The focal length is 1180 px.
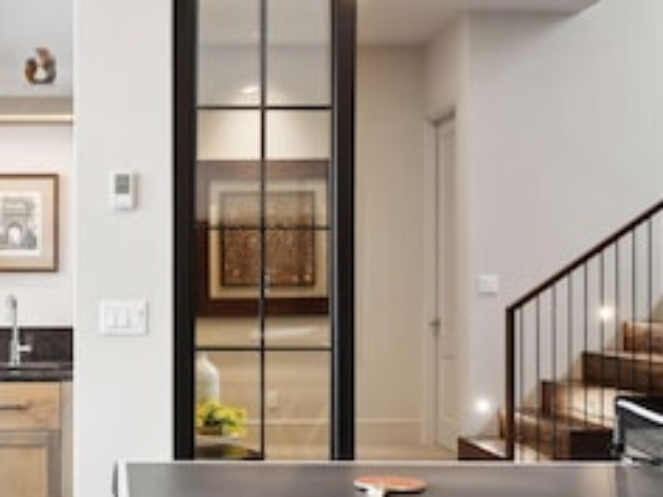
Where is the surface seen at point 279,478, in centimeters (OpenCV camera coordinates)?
(-12, 51, 263)

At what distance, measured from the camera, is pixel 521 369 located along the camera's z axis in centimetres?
748

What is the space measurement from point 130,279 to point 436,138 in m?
4.47

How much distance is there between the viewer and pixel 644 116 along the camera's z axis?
7.79 meters

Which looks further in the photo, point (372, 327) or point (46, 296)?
point (372, 327)

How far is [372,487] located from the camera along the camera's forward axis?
2485 millimetres

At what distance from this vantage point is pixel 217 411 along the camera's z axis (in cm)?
429

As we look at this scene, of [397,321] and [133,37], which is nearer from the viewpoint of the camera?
[133,37]

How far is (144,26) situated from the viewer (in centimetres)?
412

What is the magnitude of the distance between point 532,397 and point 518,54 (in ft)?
6.85

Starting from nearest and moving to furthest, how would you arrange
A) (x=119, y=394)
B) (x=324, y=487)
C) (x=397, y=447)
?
(x=324, y=487), (x=119, y=394), (x=397, y=447)

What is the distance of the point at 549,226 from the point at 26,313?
387 cm

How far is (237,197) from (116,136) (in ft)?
1.64

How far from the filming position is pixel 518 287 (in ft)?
24.8

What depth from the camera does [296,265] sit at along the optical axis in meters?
4.34

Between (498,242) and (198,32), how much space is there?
3.65m

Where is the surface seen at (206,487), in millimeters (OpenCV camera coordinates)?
(-264, 507, 2485)

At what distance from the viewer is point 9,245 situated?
4674 millimetres

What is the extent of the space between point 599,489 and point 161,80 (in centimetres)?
220

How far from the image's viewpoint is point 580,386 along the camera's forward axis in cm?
722

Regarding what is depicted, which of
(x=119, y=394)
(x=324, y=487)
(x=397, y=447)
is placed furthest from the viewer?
(x=397, y=447)

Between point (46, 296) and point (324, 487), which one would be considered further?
point (46, 296)

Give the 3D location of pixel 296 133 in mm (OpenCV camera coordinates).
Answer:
(-134, -418, 4353)
